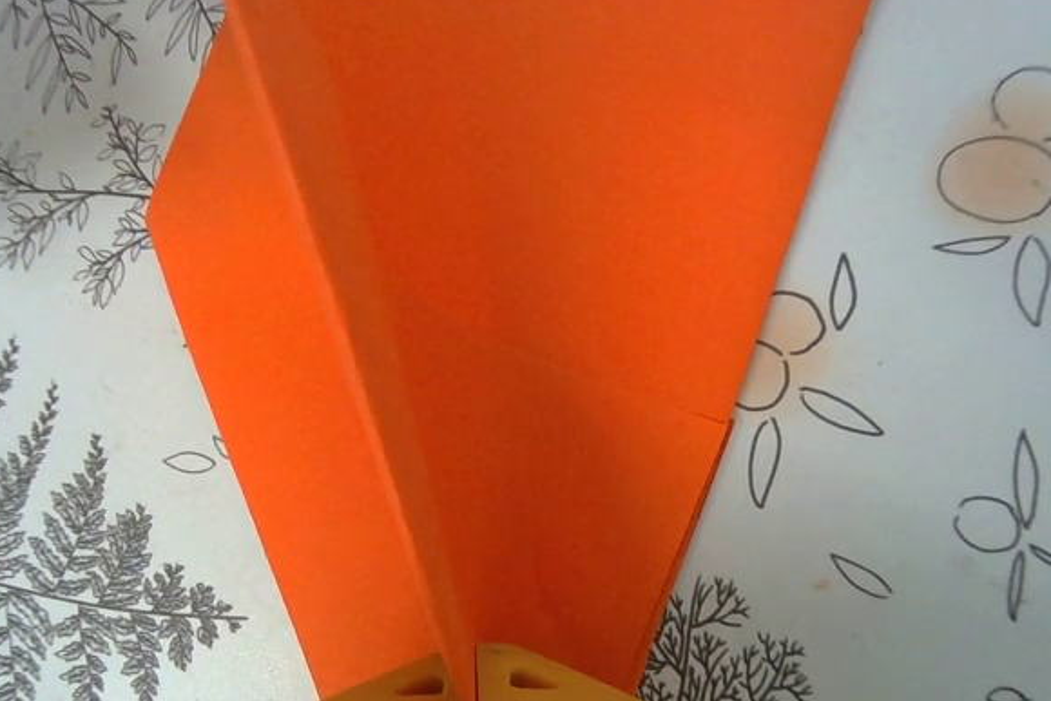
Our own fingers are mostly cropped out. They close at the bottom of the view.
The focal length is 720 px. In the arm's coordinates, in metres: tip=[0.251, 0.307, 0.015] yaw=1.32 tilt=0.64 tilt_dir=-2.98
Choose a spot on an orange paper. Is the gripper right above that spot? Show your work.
Orange paper: pixel (473, 234)
Spot straight below the gripper: (484, 679)
Offset right in the picture ≈ 0.000 m
Offset up in the picture ≈ 0.061 m
Picture right, in the arm's axes = (cos(yaw), sin(yaw)) = (cos(1.32), sin(1.32)) = (0.248, 0.969)
Picture up, in the arm's axes = (-sin(yaw), cos(yaw)) = (-0.969, 0.248)
Move = offset right · picture right + offset up · picture up = 0.000 · (0.248, 0.969) + 0.061 · (-0.969, 0.248) = (-0.059, 0.015) m
Target = tip + move = (0.251, 0.307) + (-0.059, 0.015) = (0.192, 0.322) m
Length of the move = √((-0.059)² + 0.015²) = 0.061 m
Lined up (within 0.02 m)? 0.061 ≥ 0.02, so no
